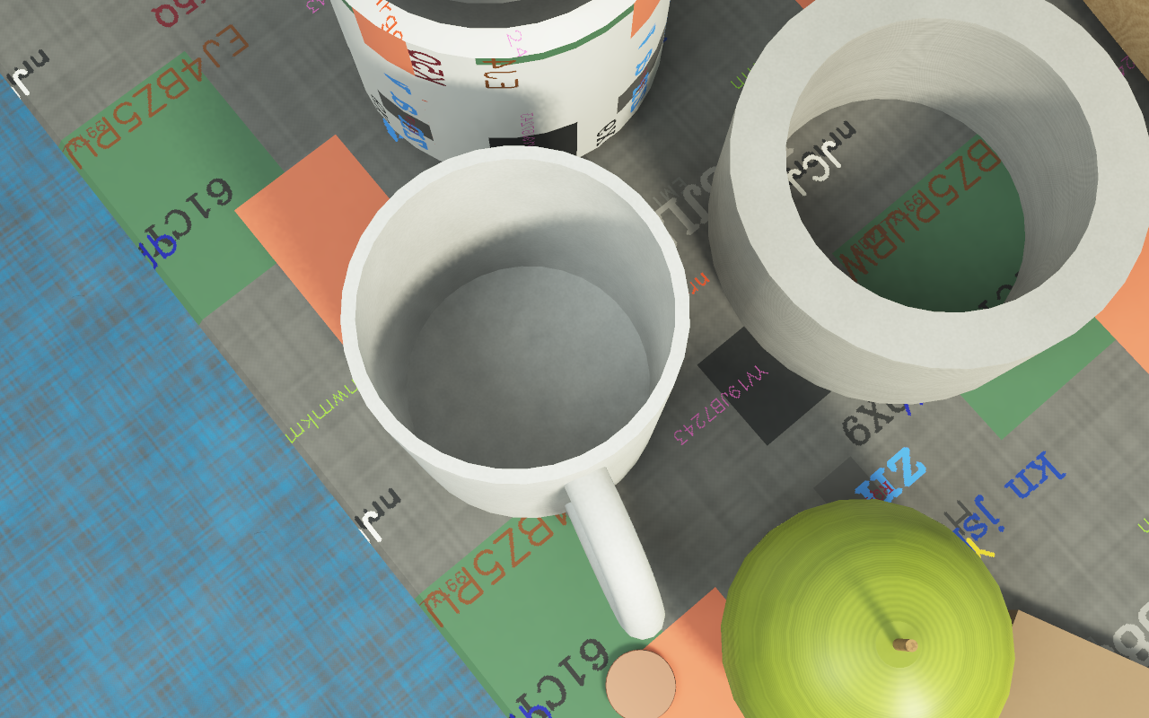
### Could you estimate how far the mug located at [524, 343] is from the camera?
approx. 328mm

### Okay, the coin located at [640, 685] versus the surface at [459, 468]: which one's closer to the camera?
the surface at [459, 468]

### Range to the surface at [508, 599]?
approx. 318mm

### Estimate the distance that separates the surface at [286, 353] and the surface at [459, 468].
approx. 109mm

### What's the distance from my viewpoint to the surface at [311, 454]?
approx. 326mm

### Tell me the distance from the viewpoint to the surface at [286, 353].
approx. 332mm

